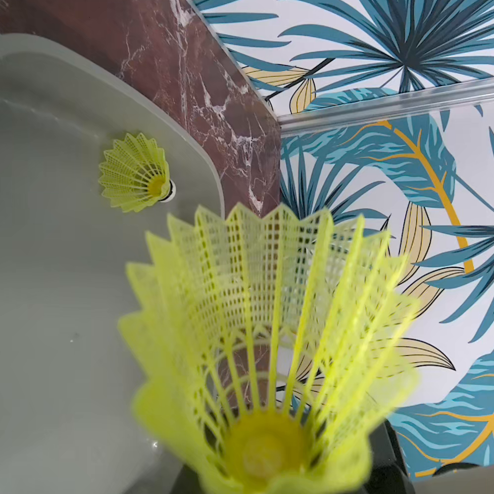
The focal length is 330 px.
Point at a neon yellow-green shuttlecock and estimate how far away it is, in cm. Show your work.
Pixel: (134, 169)
Endpoints: (99, 180), (167, 164)
Size in pixels = √((167 - 99)² + (180 - 164)²) = 70 px
True size ≈ 6.1 cm
Distance = focal length × true size / size in pixels = 330 × 6.1 / 70 = 28.8 cm
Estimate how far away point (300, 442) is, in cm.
6.6
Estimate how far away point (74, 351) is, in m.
0.268
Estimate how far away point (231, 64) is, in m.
0.542
